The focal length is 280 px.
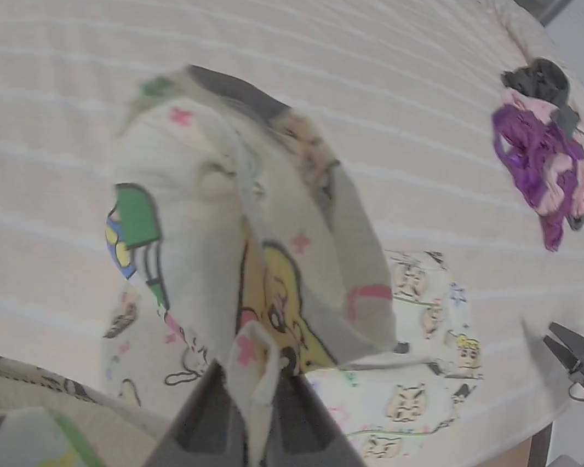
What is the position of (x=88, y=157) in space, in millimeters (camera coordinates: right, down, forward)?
(-212, -75, 243)

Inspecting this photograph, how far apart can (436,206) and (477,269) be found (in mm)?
111

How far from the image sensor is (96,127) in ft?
0.83

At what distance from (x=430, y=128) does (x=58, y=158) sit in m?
0.53

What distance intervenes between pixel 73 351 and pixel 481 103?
790 mm

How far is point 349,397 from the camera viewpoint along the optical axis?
237 millimetres

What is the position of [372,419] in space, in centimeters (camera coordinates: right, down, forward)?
(7.8, 17.2, 24.0)

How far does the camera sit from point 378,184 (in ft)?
1.17

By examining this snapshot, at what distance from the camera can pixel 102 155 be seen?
0.25m

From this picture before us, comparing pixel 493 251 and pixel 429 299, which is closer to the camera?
pixel 429 299

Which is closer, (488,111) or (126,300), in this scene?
(126,300)

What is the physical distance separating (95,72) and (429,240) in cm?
48.2

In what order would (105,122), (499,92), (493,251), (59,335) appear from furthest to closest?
(499,92), (493,251), (105,122), (59,335)

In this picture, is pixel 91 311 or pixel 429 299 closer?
pixel 91 311

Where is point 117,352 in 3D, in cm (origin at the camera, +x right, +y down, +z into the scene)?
(-14.3, 10.5, 20.6)

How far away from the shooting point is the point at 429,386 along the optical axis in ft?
0.88

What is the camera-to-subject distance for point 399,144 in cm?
39.1

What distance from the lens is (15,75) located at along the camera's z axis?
0.741ft

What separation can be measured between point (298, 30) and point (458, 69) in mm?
402

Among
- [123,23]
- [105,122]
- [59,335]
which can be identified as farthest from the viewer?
[123,23]

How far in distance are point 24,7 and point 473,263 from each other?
817 mm

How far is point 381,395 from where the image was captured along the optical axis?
0.819ft

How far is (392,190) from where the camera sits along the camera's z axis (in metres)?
0.36
